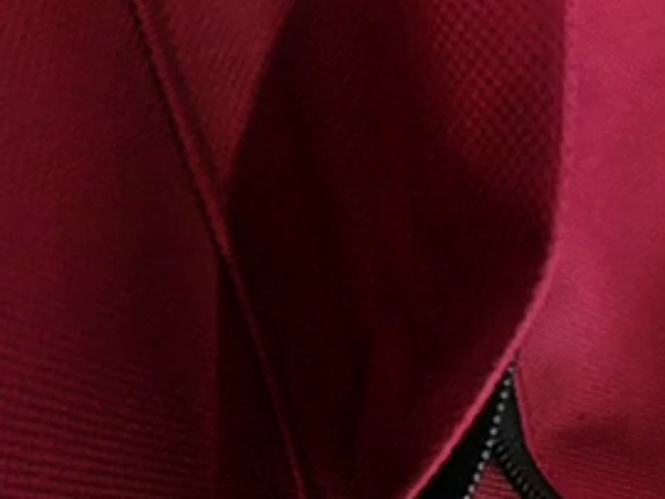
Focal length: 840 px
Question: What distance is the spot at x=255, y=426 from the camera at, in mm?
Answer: 115 mm

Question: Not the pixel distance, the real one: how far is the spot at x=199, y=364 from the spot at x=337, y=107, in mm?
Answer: 38 mm

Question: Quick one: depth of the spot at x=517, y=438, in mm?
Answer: 130 mm

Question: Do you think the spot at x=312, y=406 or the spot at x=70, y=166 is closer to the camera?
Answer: the spot at x=70, y=166

